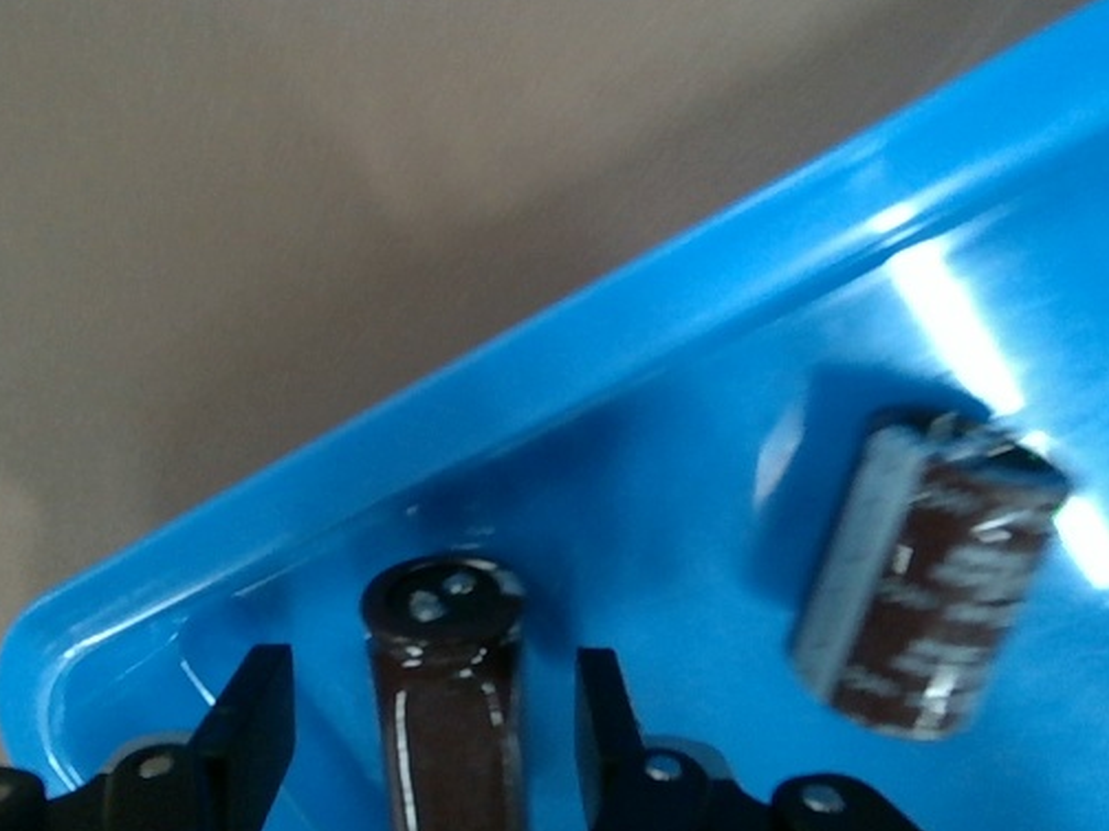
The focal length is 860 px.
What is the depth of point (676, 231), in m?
0.141
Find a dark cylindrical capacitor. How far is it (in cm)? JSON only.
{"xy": [945, 526], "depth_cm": 12.1}
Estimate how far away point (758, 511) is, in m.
0.149
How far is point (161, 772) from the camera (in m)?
0.113
